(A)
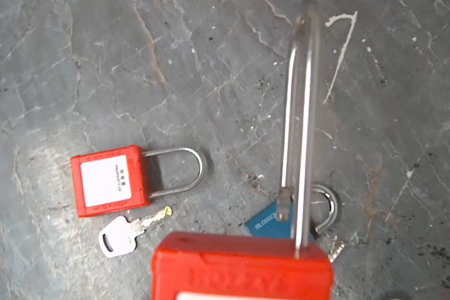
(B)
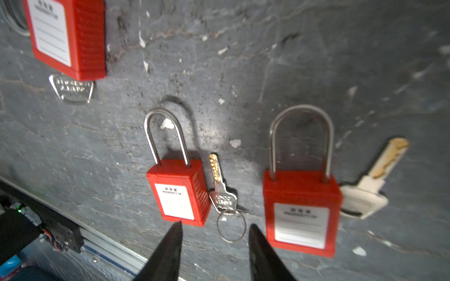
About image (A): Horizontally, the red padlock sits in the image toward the left.
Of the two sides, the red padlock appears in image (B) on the right.
